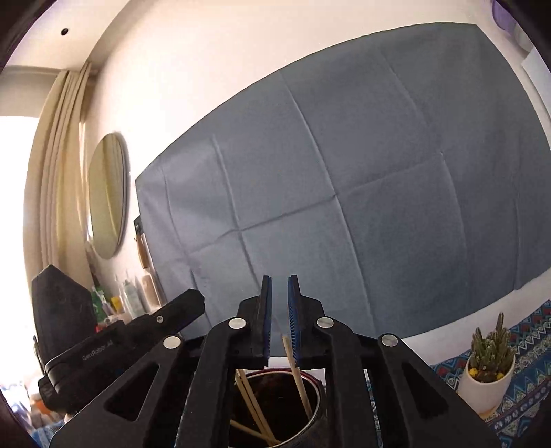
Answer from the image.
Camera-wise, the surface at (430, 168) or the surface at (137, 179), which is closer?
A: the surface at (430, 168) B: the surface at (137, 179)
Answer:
A
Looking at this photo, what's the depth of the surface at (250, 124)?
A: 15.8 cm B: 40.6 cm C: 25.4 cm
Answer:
B
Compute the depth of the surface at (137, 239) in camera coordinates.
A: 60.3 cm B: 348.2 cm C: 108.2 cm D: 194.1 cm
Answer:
A
